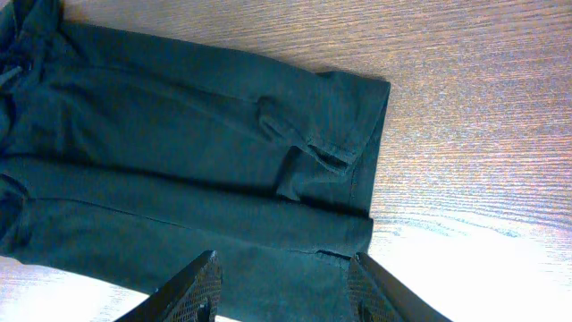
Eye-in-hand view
Input: left or right of the jaws: the dark cloth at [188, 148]
[1] right [2] left
Output: 2
Input: How far forward along the approach axis does the dark cloth sit relative to the gripper's fingertips?
[1] 219mm [2] 674mm [3] 1182mm [4] 384mm
Output: 1
